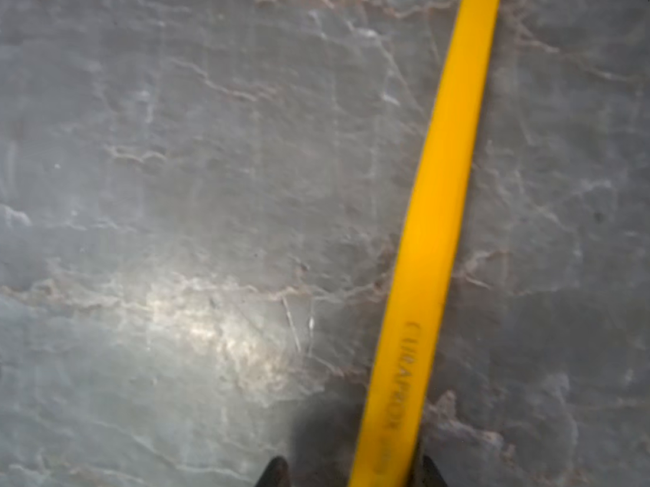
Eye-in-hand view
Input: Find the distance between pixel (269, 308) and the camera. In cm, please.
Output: 9.5 cm
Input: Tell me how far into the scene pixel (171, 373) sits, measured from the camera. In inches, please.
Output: 4.0 in
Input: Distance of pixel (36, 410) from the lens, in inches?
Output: 4.3 in
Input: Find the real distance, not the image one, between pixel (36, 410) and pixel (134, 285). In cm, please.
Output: 4.5 cm
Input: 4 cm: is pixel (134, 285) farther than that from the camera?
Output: yes
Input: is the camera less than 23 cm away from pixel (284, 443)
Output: yes
